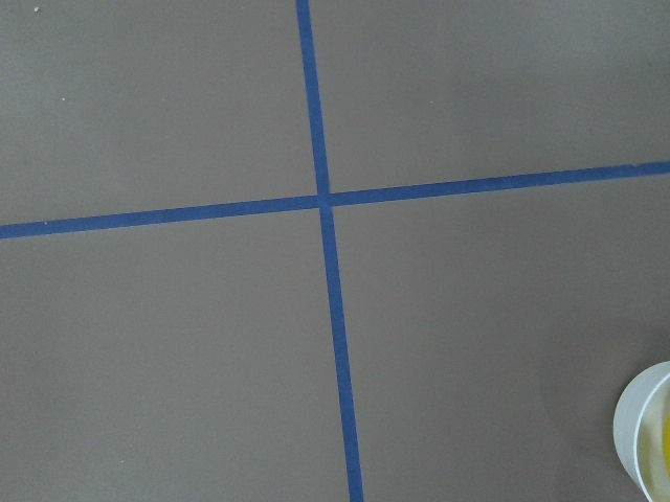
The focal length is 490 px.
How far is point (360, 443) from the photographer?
0.352 meters

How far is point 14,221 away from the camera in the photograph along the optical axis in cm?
35.8

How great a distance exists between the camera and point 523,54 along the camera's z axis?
368 mm

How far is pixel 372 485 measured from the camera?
0.351m

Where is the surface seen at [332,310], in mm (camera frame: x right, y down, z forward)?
(-2, 42, 357)

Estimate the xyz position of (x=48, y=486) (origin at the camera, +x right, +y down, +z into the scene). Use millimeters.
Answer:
(-206, 169, 348)

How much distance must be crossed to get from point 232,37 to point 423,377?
29.1 centimetres

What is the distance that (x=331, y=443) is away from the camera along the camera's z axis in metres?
0.352

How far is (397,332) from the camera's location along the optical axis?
0.357m

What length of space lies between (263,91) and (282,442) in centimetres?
26.0

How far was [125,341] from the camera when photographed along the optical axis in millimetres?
354

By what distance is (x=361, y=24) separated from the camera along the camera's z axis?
14.50 inches

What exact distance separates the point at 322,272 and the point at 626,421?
0.747 feet

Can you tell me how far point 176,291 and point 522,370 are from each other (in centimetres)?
26.1

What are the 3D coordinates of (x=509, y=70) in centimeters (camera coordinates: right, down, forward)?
(13.2, -13.8, 36.8)

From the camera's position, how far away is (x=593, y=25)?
0.370 m

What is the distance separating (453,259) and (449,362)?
7.5 centimetres

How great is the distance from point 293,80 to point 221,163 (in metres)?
0.083
